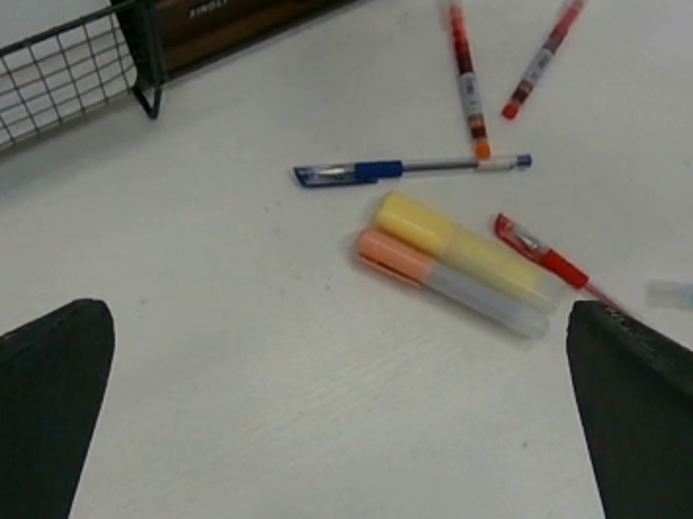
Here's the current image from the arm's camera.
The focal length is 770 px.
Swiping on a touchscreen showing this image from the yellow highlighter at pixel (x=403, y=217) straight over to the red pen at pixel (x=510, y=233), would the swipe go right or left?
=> right
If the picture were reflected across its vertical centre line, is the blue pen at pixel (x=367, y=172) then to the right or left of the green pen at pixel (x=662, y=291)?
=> right
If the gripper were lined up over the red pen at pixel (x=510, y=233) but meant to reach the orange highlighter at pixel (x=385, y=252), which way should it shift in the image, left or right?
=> left
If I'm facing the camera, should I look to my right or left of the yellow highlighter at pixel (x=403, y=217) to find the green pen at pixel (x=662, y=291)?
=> left
